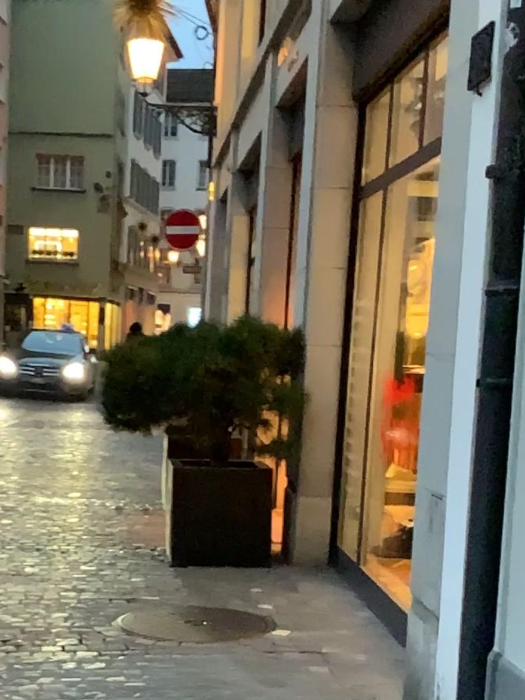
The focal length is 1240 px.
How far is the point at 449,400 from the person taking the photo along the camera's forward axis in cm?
401

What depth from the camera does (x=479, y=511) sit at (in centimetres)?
368

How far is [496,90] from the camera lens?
369 cm

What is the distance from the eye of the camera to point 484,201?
3.76 meters
